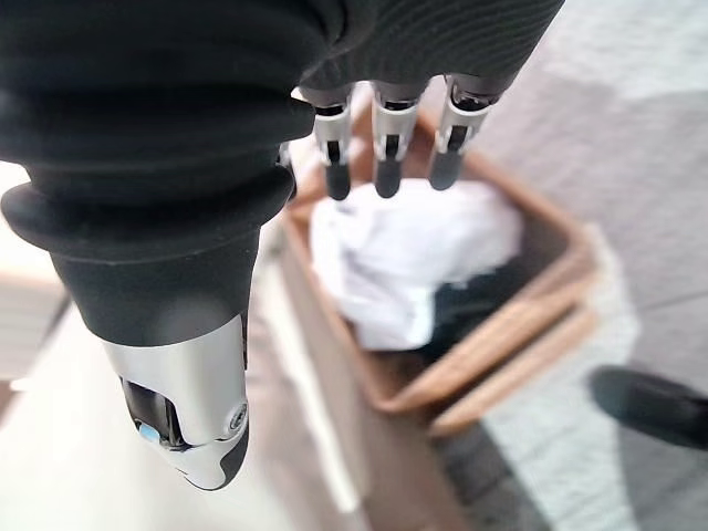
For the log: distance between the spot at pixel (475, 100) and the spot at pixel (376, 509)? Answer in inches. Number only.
15.5
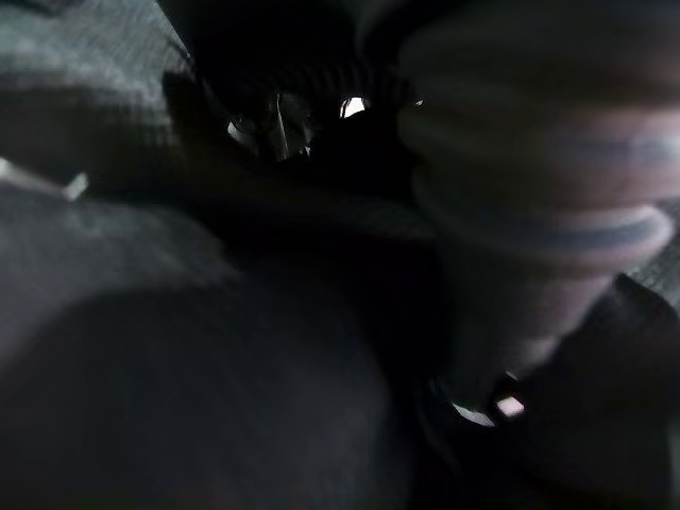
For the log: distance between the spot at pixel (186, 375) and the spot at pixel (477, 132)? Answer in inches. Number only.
3.0
